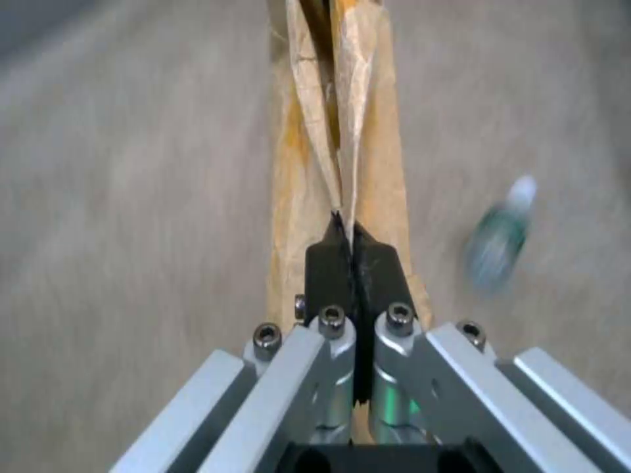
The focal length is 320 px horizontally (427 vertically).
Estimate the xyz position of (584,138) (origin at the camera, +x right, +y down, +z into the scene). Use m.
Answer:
(0.507, -0.141, 0.604)

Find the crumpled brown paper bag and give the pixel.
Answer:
(342, 131)

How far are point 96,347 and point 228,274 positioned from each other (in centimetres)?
15.5

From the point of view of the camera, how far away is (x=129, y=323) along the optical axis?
0.371m

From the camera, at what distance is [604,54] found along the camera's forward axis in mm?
758

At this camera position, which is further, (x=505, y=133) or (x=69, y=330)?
(x=505, y=133)

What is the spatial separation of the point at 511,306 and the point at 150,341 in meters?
0.452

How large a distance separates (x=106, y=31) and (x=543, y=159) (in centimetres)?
86.3

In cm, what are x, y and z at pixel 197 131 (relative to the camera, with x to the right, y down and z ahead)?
(-19.9, -13.3, 53.2)

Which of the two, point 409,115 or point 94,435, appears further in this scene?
point 409,115

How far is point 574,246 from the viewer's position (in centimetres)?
47.8

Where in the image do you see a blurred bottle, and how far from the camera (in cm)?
(500, 239), 39.6 cm

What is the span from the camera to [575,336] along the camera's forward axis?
0.408m

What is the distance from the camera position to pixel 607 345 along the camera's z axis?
405mm

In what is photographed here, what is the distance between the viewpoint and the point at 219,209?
0.459 m

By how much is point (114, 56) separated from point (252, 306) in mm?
503

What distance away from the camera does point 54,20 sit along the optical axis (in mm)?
635

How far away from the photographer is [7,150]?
0.483 metres
